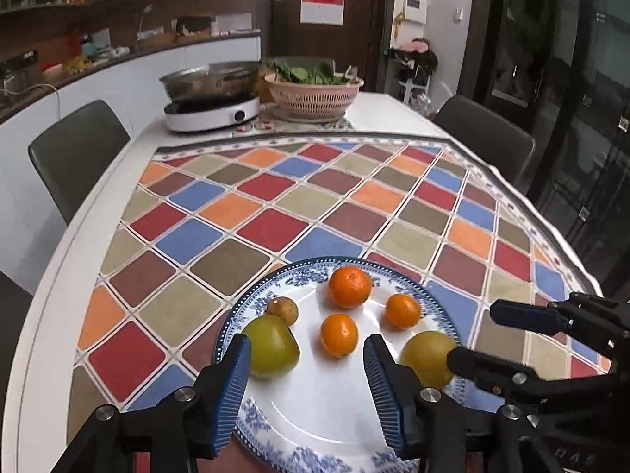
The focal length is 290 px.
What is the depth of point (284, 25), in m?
1.518
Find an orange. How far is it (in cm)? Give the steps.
Position in the image: (350, 285)
Endpoints: (328, 287), (371, 287)
Size in the image = 371 - 328 = 43 px
Physical size ≈ 4.0 cm
Distance from the camera = focal length × physical size / size in the image = 290 × 4.0 / 43 = 27.0 cm
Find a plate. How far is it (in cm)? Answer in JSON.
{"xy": [311, 423], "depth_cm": 19.4}
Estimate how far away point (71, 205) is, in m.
0.495
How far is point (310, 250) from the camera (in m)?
0.324
